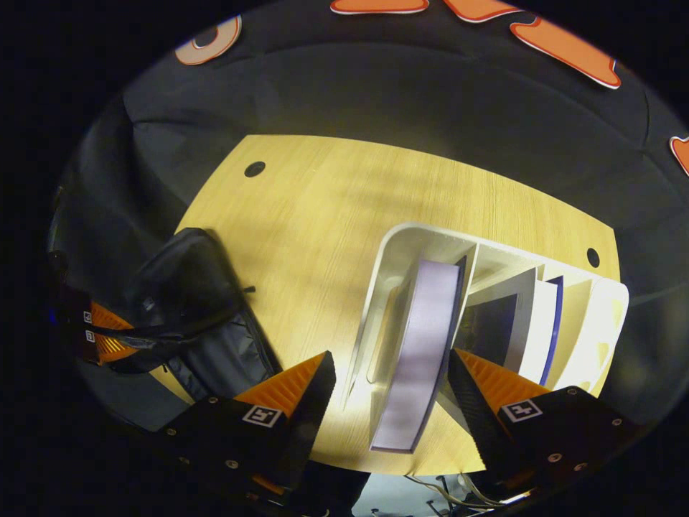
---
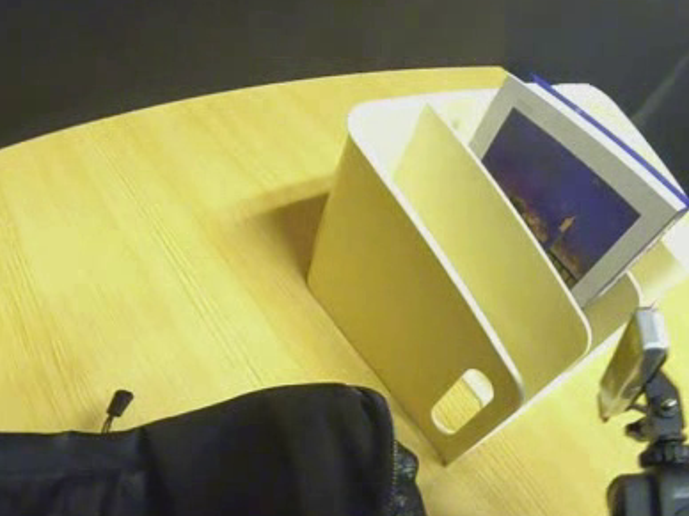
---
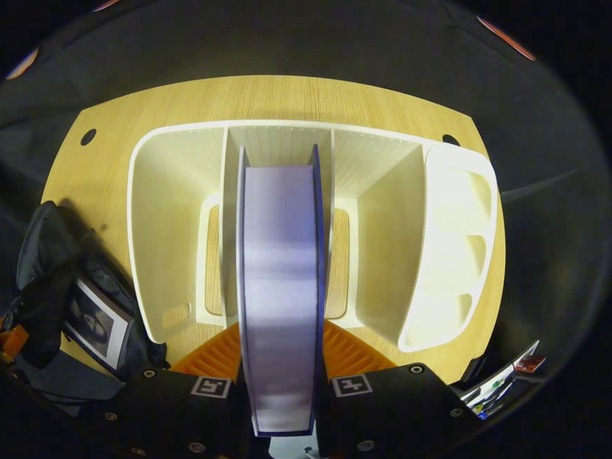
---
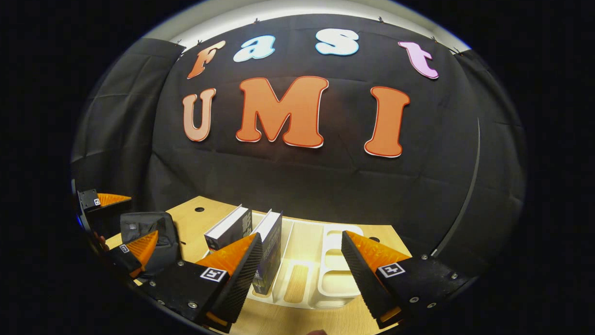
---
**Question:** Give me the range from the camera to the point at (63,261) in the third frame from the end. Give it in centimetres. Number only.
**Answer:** 45.9

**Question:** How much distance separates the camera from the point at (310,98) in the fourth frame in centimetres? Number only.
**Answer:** 48.3

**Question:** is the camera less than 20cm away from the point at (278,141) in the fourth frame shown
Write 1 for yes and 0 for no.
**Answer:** 0

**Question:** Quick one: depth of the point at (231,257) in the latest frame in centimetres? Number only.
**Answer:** 9.1

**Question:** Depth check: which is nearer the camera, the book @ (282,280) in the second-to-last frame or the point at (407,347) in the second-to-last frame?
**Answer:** book @ (282,280) in the second-to-last frame

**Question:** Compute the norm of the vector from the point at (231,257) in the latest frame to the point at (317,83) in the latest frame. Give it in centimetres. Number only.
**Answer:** 56.6

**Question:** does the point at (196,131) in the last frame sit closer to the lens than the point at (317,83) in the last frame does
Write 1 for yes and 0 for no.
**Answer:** 0

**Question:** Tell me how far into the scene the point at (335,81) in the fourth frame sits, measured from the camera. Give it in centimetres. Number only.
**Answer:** 45.2

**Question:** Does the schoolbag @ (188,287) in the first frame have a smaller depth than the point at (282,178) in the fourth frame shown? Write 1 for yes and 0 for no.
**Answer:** 1

